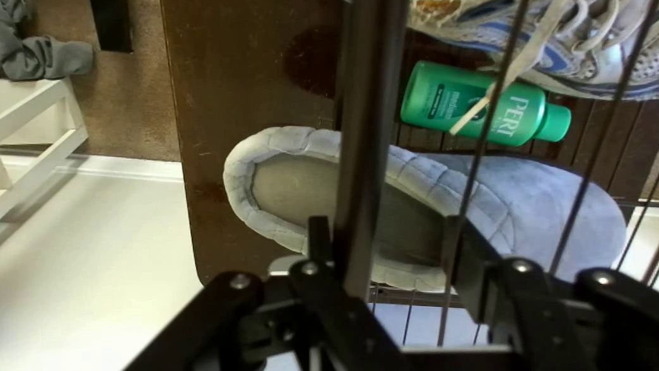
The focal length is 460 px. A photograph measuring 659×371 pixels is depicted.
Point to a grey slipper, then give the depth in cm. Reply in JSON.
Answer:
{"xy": [530, 197], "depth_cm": 27.9}

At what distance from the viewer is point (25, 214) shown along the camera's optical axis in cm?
113.4

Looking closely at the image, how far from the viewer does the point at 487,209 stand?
0.27 m

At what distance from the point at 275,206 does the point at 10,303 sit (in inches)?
33.99

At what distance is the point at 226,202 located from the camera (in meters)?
0.51

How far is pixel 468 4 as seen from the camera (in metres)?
0.19

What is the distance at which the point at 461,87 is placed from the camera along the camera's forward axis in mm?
271

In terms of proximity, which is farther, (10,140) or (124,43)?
(10,140)

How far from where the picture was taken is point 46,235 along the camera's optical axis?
1.07 m

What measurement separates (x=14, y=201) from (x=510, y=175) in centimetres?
114.8

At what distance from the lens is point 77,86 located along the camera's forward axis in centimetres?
127.3

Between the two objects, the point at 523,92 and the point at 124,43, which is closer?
the point at 523,92

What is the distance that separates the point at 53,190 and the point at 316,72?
3.609 feet

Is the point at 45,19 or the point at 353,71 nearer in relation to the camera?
the point at 353,71

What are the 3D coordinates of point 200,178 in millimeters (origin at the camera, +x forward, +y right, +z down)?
(500, -141, -8)

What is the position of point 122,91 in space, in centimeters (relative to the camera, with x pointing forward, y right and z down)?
(127.8, -58.3, -26.4)

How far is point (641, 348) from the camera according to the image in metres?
0.11

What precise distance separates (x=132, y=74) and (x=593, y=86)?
1.23 m
